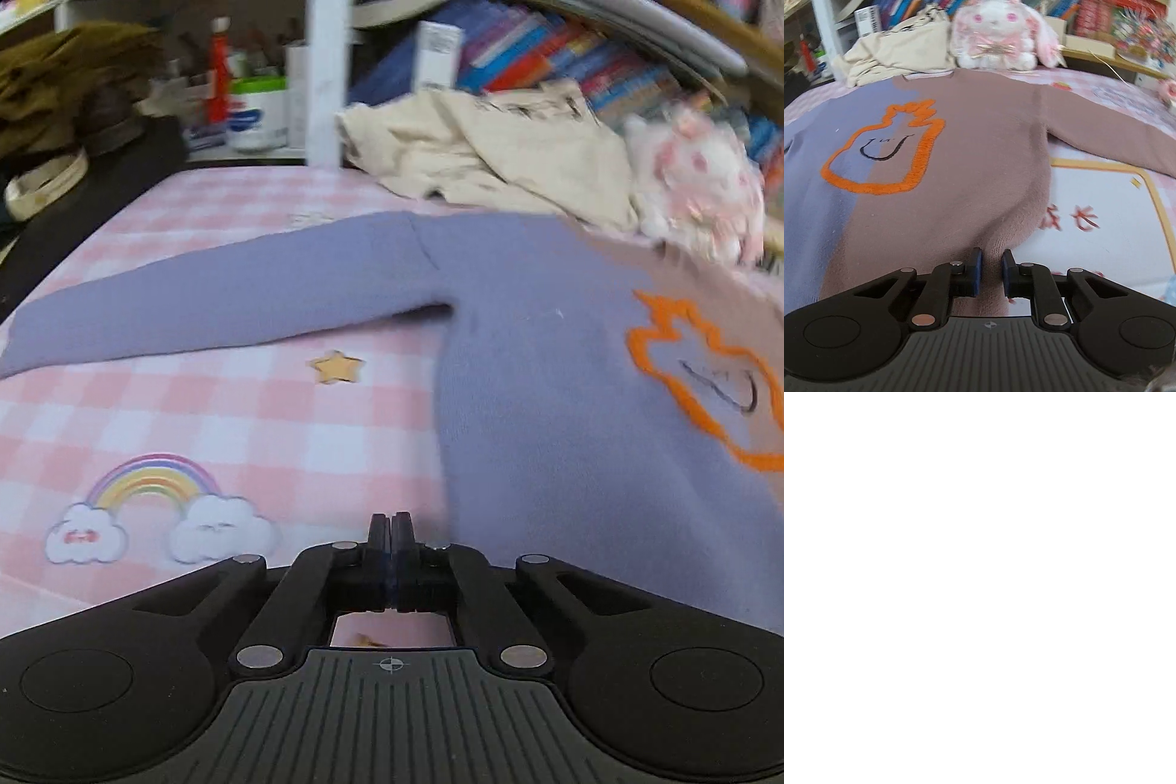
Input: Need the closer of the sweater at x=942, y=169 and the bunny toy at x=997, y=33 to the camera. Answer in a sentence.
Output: The sweater at x=942, y=169 and the bunny toy at x=997, y=33 differ in depth, and the closer of them is the sweater.
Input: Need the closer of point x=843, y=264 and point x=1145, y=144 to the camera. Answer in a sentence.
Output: Point x=843, y=264 and point x=1145, y=144 differ in depth, and the closer of them is point x=843, y=264.
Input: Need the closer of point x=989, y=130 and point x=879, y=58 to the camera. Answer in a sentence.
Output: Point x=989, y=130 and point x=879, y=58 differ in depth, and the closer of them is point x=989, y=130.
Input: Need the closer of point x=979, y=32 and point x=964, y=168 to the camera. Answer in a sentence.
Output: Point x=979, y=32 and point x=964, y=168 differ in depth, and the closer of them is point x=964, y=168.
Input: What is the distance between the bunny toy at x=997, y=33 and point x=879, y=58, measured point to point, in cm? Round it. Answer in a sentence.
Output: Point x=879, y=58 lies at a distance from the bunny toy at x=997, y=33 of about 27 cm.
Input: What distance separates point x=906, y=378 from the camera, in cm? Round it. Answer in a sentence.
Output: From where the picture was taken, point x=906, y=378 is about 3 cm away.
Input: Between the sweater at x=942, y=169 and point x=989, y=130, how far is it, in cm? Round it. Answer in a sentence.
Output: Taking depth into account, point x=989, y=130 and the sweater at x=942, y=169 are 7 cm apart.
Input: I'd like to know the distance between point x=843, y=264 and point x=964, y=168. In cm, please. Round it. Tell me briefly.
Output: Straight-line distance, point x=843, y=264 to point x=964, y=168: 13 cm.
